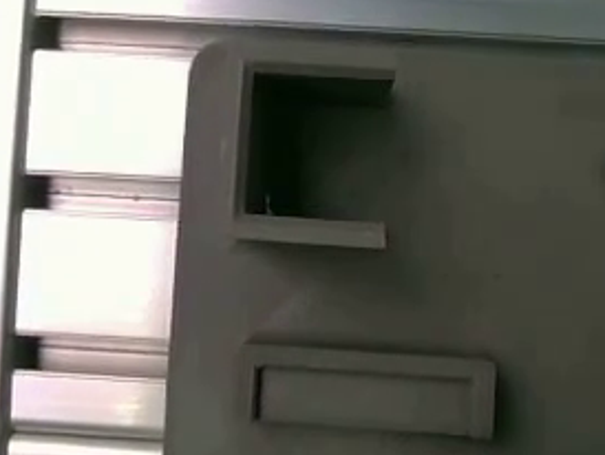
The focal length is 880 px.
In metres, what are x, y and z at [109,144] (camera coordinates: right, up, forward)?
(-0.048, 0.021, 0.218)

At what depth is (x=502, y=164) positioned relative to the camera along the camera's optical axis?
0.682 ft

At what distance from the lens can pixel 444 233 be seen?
20.8cm

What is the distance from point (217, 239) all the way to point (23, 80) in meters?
0.06

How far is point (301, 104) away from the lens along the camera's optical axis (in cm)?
20.8

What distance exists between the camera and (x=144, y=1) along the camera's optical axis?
0.716 ft

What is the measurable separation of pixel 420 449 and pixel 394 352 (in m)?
0.02

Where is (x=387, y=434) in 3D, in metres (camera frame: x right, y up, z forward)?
(0.020, -0.049, 0.207)

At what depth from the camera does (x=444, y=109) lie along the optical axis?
209mm

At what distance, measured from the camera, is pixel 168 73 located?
218 mm

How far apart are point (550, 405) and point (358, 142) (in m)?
0.08

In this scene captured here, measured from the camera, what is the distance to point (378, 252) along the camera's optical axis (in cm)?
20.8

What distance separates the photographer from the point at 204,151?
212 mm

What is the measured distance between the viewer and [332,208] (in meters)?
0.21

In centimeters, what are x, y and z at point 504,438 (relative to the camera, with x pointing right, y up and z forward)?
(4.8, -5.0, 20.7)

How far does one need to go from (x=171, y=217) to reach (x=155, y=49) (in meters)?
0.04

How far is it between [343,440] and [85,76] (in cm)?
10.9

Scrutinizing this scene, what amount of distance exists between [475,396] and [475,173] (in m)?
0.05
